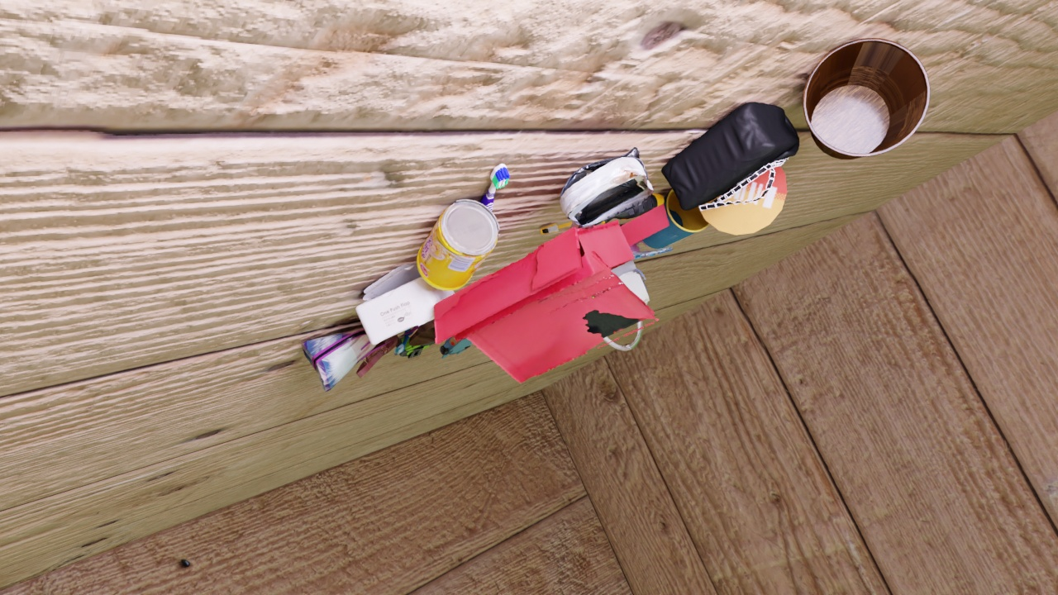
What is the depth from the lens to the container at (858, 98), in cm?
93.5
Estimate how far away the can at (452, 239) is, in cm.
83.8
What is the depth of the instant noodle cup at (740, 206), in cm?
111.4
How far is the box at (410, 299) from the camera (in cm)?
96.0
